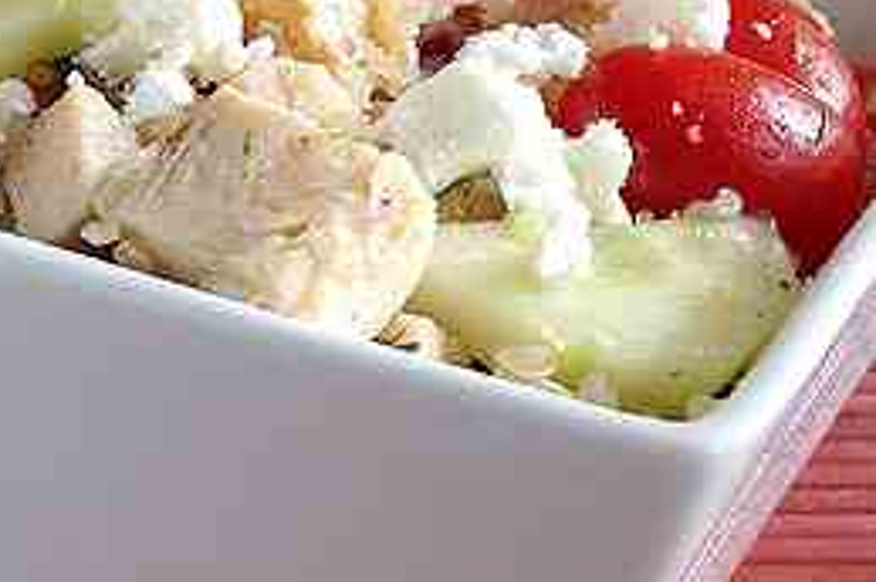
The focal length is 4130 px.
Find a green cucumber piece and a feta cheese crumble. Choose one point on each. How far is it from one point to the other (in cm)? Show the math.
Green cucumber piece: at (620, 302), depth ≈ 38.1 cm
Feta cheese crumble: at (512, 137), depth ≈ 38.6 cm
Difference across the image ≈ 1.8 cm
Depth difference = 38.6 - 38.1 = 0.5 cm
Straight-line distance = √(difference across the image² + depth difference²) = √(1.8² + 0.5²) = 1.9 cm
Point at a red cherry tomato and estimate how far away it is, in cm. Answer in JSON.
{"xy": [725, 140], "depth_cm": 39.6}
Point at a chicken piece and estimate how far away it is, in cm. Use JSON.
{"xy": [275, 214], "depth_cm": 37.2}
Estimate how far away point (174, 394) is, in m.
0.366
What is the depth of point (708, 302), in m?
0.383
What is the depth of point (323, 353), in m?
0.356
